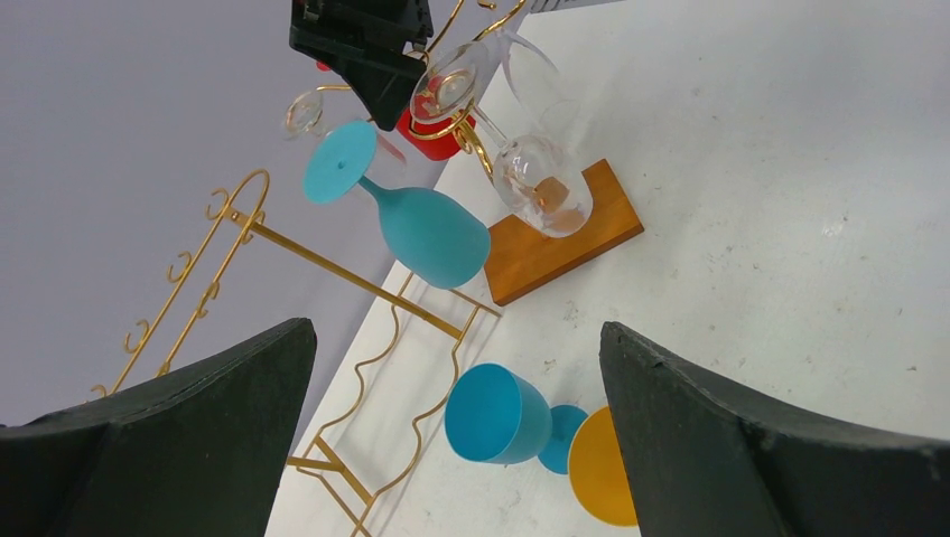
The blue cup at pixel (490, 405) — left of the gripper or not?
No.

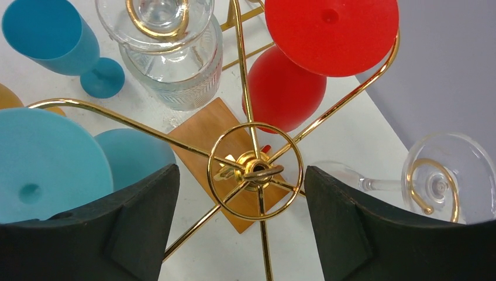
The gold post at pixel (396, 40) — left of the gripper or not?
No.

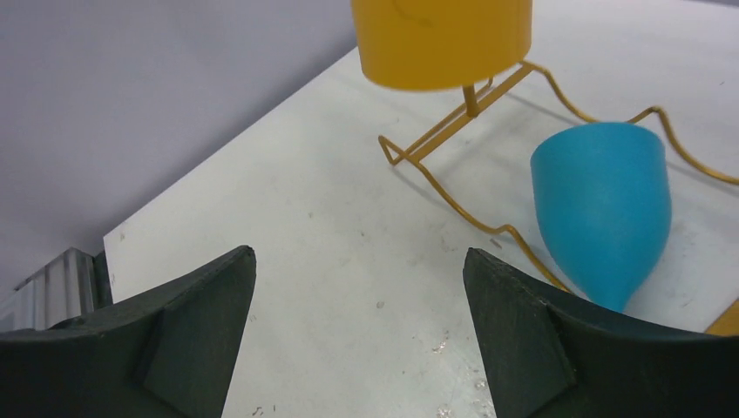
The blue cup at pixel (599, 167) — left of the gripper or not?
No.

